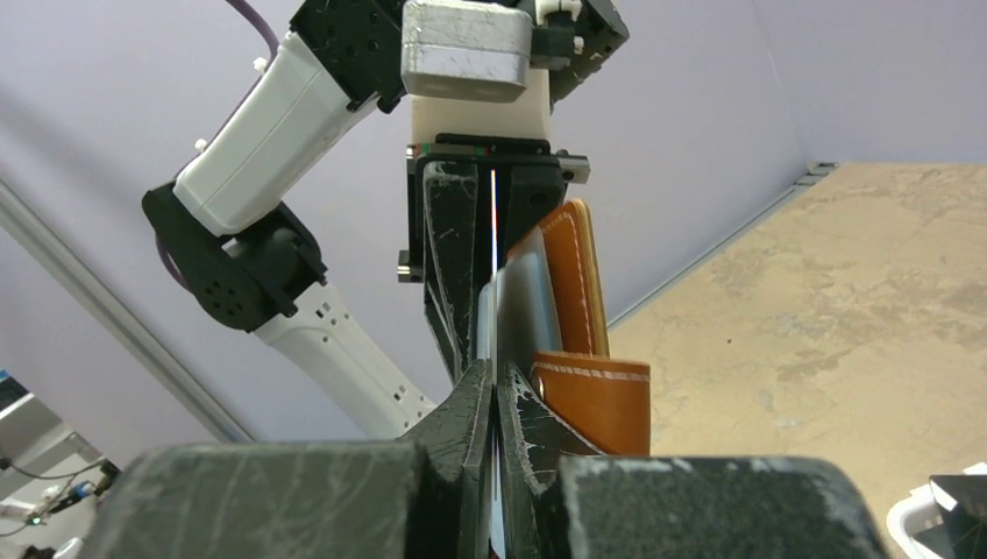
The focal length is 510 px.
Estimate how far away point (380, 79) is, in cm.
27.3
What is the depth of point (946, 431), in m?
0.397
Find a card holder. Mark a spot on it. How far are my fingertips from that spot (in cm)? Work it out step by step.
Where the fingertips would meet: at (496, 376), depth ≈ 14.8 cm
Card holder: at (594, 389), depth ≈ 10.3 cm
Forward = object depth - fingertip depth = 10.3 - 14.8 = -4.5 cm
Right of the fingertips ≈ 2.0 cm
Down from the fingertips ≈ -0.5 cm
Total distance = √(forward² + right² + down²) = √((-4.5)² + 2.0² + (-0.5)²) = 4.9 cm
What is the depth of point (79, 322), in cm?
72.4
